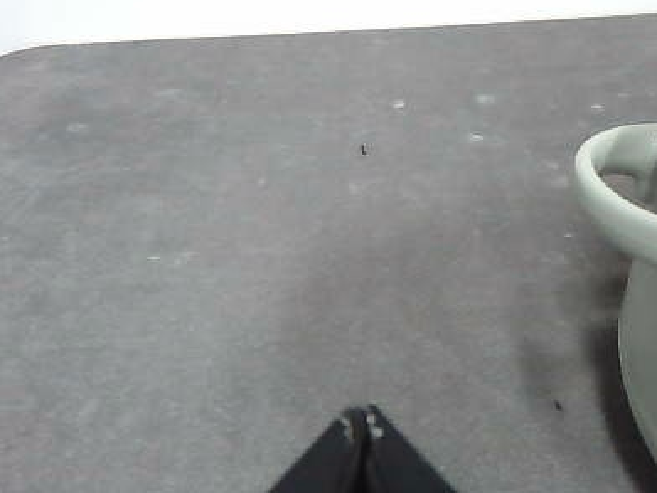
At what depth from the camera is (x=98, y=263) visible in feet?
1.342

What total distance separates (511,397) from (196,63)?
0.495 metres

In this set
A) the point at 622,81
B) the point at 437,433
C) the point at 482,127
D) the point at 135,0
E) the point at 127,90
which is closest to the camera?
the point at 437,433

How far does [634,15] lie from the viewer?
73.1 centimetres

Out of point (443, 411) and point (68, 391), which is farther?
point (68, 391)

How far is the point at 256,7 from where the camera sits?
74.6 centimetres

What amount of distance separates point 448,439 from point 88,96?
46.9 cm

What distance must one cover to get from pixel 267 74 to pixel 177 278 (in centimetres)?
31.2

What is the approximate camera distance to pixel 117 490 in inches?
10.84

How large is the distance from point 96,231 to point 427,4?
0.437m

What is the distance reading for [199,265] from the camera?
402 mm

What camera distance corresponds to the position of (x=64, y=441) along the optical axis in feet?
0.979

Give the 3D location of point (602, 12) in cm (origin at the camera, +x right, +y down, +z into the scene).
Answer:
(26.5, -22.7, 74.3)

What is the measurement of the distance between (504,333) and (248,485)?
13.2 centimetres

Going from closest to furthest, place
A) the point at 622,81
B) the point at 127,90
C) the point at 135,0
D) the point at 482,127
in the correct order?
the point at 482,127 → the point at 622,81 → the point at 127,90 → the point at 135,0

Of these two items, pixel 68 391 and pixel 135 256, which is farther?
pixel 135 256

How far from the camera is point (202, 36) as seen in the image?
0.765m

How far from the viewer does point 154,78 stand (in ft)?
2.196

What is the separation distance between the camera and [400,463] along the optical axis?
0.106 m

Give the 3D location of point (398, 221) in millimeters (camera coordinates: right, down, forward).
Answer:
(39, -14, 426)

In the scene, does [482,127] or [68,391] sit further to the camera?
[482,127]

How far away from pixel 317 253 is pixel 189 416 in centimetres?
12.8

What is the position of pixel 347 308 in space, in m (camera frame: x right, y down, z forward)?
(0.009, 0.029, 0.359)
